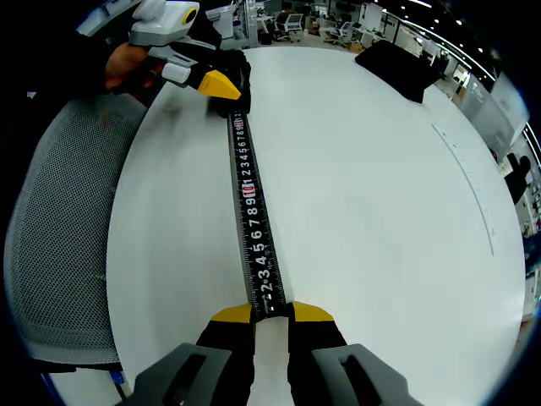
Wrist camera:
Can you tell me whether pixel (363, 163) or pixel (198, 330) is closer to the camera?
Answer:
pixel (198, 330)
Can you tell me whether pixel (362, 134) or pixel (305, 213) is closer to the camera?
Answer:
pixel (305, 213)
Quick one: depth of pixel (343, 247) in centimetres? Just the number.
Answer:
13.9
does pixel (147, 316) exceed 20 cm in distance from the camera
(Y/N)
Answer:
N
